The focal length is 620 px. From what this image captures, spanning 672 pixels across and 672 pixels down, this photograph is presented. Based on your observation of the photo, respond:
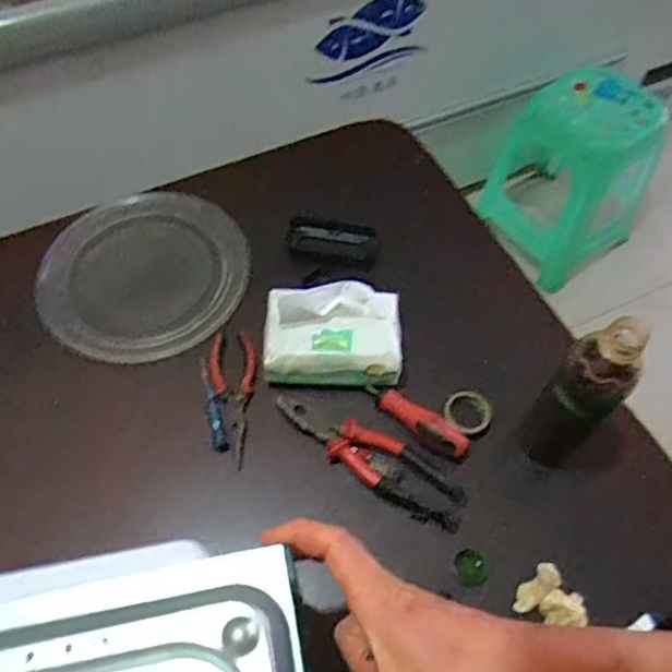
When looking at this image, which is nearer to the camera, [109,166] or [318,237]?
[318,237]

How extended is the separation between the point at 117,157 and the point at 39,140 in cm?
18.4

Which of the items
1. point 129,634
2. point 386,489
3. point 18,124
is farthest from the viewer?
point 18,124

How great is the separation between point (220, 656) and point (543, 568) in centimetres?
34.5

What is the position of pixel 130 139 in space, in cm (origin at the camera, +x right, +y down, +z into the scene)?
(-52.7, -50.5, 159.3)

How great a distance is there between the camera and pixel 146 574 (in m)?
0.371

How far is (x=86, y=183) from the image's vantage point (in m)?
1.646

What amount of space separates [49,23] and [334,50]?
63.4cm

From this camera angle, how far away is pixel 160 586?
1.177 feet

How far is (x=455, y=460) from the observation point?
625mm

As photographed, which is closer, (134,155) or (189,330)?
(189,330)

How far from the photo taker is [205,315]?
725 mm

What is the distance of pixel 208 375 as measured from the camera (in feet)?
2.207

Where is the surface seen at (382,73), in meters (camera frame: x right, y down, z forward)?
(0.095, -0.540, 1.279)

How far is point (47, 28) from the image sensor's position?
4.498ft

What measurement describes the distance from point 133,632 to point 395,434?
1.152ft

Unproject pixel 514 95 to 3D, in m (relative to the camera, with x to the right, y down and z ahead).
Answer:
(0.488, -0.659, 1.701)

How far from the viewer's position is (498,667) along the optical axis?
12.01 inches

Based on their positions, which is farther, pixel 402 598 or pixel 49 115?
pixel 49 115

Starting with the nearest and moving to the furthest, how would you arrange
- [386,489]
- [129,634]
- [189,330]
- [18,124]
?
[129,634]
[386,489]
[189,330]
[18,124]

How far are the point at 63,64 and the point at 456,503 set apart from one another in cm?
132.6

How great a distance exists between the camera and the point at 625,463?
0.639 m

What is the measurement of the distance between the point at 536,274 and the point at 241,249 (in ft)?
3.868
